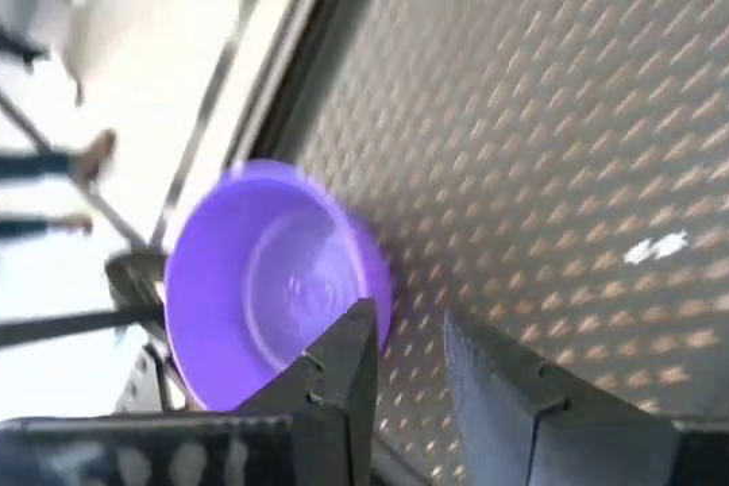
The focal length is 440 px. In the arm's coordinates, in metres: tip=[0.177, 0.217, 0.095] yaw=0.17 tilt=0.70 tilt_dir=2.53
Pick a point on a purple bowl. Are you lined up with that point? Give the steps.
Purple bowl: at (269, 276)
Where the gripper would land if lowered straight down: (506, 314)
Gap right in the image: about -0.131 m
Gap up in the image: about 0.019 m
Image right, in the arm's axes = (cos(yaw), sin(yaw)) = (cos(0.17), sin(0.17)) = (0.986, 0.169)
Image up, in the arm's axes = (-sin(yaw), cos(yaw)) = (-0.169, 0.986)
Move = gap right * image right + gap up * image up = -0.131 * (0.986, 0.169) + 0.019 * (-0.169, 0.986) = (-0.132, -0.003) m
Goal = tip + move = (0.177, 0.217) + (-0.132, -0.003) = (0.045, 0.214) m
Length of the move = sqrt((-0.132)^2 + (-0.003)^2) = 0.132 m
Lined up (within 0.02 m)? 0.132 >= 0.02, so no
